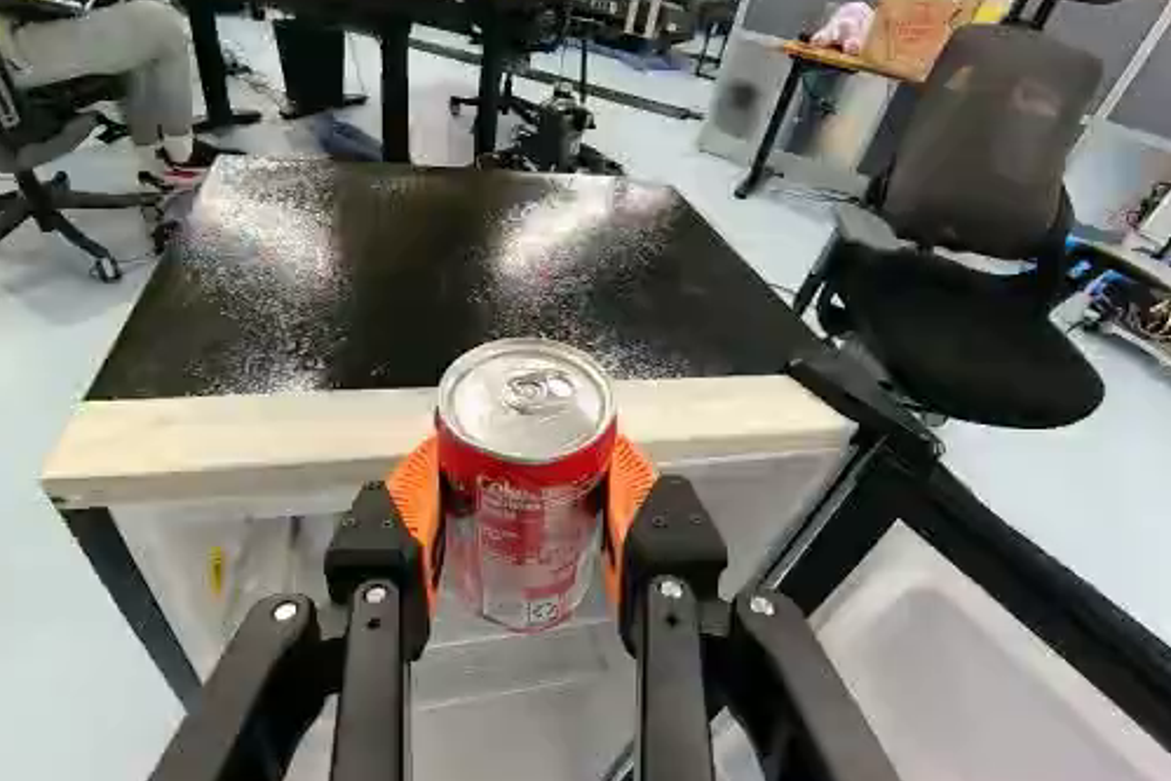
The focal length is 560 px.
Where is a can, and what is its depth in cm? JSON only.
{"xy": [526, 416], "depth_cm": 17.3}
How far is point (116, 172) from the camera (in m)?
2.138
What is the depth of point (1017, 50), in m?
1.146
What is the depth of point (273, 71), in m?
3.643
